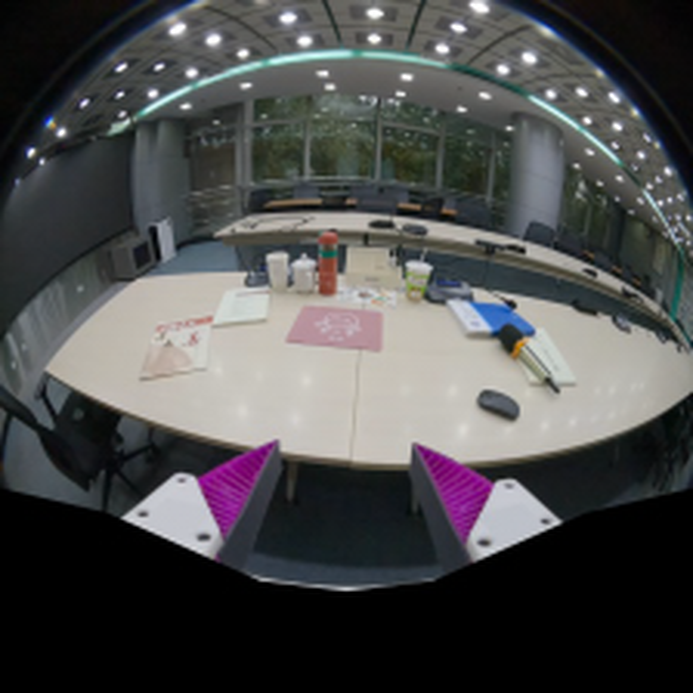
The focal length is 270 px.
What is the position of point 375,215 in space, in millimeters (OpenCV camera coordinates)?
(306, -1383, 2628)

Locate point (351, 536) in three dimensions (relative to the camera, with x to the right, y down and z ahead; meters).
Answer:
(0.017, 0.785, 0.908)

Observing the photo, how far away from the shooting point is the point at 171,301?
935 millimetres

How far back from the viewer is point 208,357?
0.66 meters

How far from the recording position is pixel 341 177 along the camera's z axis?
472.0 cm

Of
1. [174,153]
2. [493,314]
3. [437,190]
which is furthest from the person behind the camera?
[437,190]

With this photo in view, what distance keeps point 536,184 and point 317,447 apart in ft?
15.46

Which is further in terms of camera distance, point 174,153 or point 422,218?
point 174,153

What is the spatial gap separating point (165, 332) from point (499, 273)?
409.2 centimetres

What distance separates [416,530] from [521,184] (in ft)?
15.64

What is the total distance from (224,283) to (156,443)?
3.268 feet

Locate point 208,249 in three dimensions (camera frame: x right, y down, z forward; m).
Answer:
(-2.499, -1.749, 4.225)

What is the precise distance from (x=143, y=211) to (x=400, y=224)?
4.46m

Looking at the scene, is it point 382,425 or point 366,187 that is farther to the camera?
point 366,187

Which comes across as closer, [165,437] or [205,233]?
[165,437]

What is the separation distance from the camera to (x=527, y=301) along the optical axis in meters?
1.06

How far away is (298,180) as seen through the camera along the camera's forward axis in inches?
184.51

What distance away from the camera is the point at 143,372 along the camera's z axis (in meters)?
0.59

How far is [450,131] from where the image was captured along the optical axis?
4019 millimetres

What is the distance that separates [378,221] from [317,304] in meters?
1.45

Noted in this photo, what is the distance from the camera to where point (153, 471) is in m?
1.02

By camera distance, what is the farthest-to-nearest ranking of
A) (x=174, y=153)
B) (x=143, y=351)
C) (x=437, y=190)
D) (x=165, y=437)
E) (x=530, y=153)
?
(x=437, y=190)
(x=174, y=153)
(x=530, y=153)
(x=165, y=437)
(x=143, y=351)

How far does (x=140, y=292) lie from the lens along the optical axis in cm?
103.6
